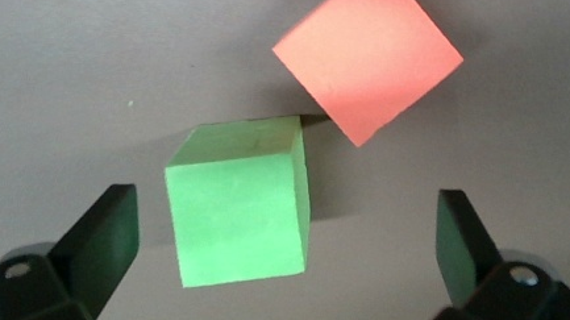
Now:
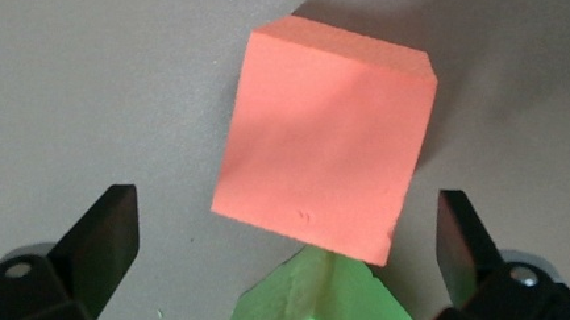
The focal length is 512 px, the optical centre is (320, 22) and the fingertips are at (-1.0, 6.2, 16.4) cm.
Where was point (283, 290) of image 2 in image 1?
[252, 133]
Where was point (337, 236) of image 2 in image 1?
[342, 112]
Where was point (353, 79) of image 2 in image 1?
[418, 29]
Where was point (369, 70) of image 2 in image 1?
[430, 30]
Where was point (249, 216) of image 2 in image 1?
[295, 68]
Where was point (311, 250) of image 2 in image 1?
[282, 121]
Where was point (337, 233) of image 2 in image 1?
[343, 110]
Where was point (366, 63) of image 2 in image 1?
[431, 25]
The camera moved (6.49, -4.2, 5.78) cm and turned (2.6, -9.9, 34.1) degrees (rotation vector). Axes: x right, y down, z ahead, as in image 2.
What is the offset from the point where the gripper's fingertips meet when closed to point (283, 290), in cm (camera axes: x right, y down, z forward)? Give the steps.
In image 1: (252, 133)
Lens distortion: small
Corrected for the turn = (252, 133) rotated by (-2.6, 9.9, -34.1) degrees = (417, 150)
Parallax in y = 150 - 290 = -140 px
Pixels from centre = 150 - 22 = 128 px
Depth = (focal length * move down - pixels from centre * move ahead) / parallax = (512 * (-4.2) - 128 * 5.78) / (-140) = (-2150.4 - 739.84) / (-140) = -2890.24 / (-140) = 20.6 cm
Right of the camera = (x - centre x) * depth / focal length = (283 - 320) * 20.6 / 512 = -1.5 cm
Down from the camera = (y - centre y) * depth / focal length = (290 - 22) * 20.6 / 512 = 10.8 cm
Offset = (right, down, depth) - fingertips = (-1.5, 10.8, 20.6) - (-1.0, 6.2, 16.4) = (-0.5, 4.6, 4.2) cm
Would closing now pinch that exact spot? no
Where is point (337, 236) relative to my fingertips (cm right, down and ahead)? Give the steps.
In image 1: (342, 112)
Lens distortion: small
Corrected for the turn = (342, 112) rotated by (-2.6, 9.9, -34.1) degrees = (484, 83)
Parallax in y = 83 - 236 = -153 px
Pixels from centre = 83 - 22 = 61 px
Depth = (focal length * move down - pixels from centre * move ahead) / parallax = (512 * (-4.2) - 61 * 5.78) / (-153) = (-2150.4 - 352.58) / (-153) = -2502.98 / (-153) = 16.4 cm
Right of the camera = (x - centre x) * depth / focal length = (337 - 320) * 16.4 / 512 = 0.5 cm
Down from the camera = (y - centre y) * depth / focal length = (236 - 22) * 16.4 / 512 = 6.9 cm
Offset = (right, down, depth) - fingertips = (0.5, 6.9, 16.4) - (-1.0, 6.2, 16.4) = (1.5, 0.7, 0.0) cm
Would closing now pinch that exact spot? yes
